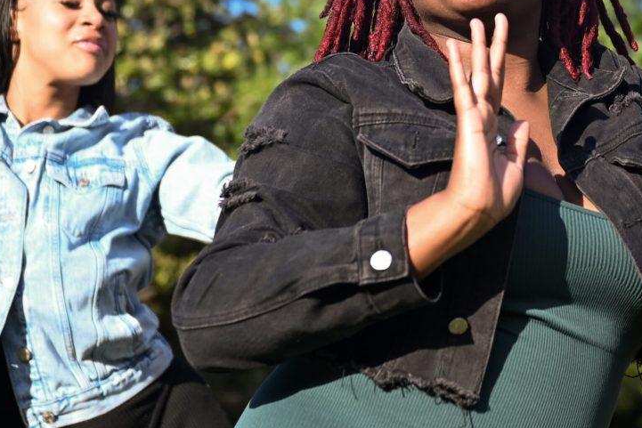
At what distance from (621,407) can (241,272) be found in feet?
54.2

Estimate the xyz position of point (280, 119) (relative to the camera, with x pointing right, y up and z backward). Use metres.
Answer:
(-0.06, 0.13, -1.76)

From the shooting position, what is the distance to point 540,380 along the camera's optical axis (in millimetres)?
1715

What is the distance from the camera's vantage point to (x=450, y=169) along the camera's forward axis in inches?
67.6

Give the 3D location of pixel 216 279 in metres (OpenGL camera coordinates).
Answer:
(-0.14, -0.09, -1.60)

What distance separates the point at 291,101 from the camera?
179 cm

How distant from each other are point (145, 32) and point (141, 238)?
8144 mm

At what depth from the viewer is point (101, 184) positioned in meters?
2.96

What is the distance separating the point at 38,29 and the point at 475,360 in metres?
1.94

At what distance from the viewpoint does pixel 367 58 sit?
6.85 ft

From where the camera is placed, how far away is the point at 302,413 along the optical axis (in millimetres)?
1721

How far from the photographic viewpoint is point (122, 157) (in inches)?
120

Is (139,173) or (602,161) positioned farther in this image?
(139,173)

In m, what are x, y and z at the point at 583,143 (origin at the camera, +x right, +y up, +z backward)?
(0.40, 0.11, -1.90)

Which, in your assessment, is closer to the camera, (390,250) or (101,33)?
(390,250)

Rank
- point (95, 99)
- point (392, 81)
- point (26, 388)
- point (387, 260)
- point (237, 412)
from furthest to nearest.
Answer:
point (237, 412)
point (95, 99)
point (26, 388)
point (392, 81)
point (387, 260)

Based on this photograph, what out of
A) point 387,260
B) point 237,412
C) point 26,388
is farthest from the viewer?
point 237,412

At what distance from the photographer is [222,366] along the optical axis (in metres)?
1.62

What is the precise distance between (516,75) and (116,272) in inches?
47.8

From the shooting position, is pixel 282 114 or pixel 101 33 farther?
pixel 101 33

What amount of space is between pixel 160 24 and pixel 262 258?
9.48 metres

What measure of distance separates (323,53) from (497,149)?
0.57 m

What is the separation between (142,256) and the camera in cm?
298
